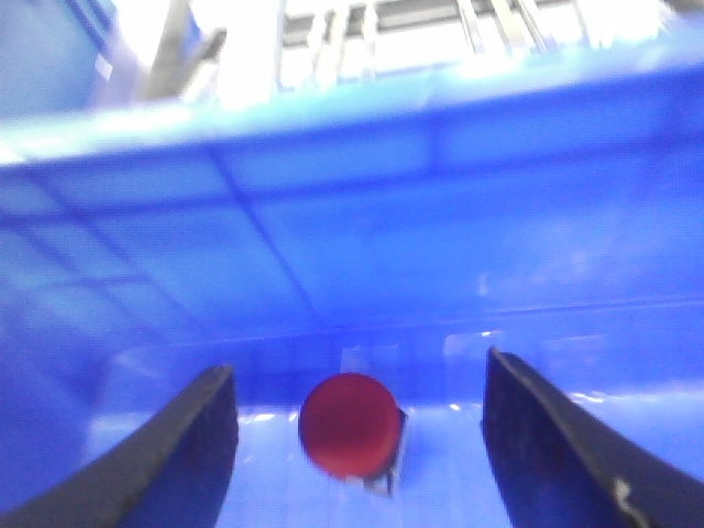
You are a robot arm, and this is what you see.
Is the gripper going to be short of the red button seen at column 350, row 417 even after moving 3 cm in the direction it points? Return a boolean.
True
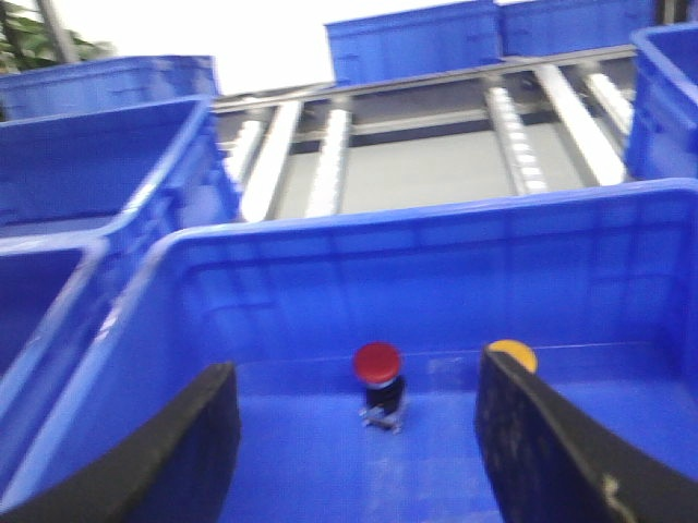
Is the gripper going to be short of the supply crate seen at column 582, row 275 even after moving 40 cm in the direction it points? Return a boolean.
False
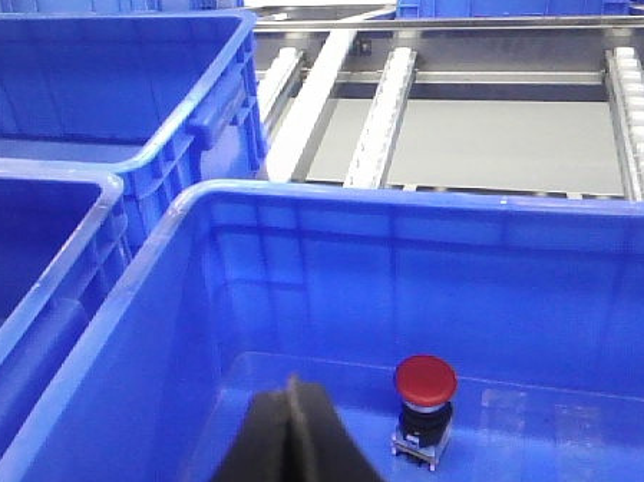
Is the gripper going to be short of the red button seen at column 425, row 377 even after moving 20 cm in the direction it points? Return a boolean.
True
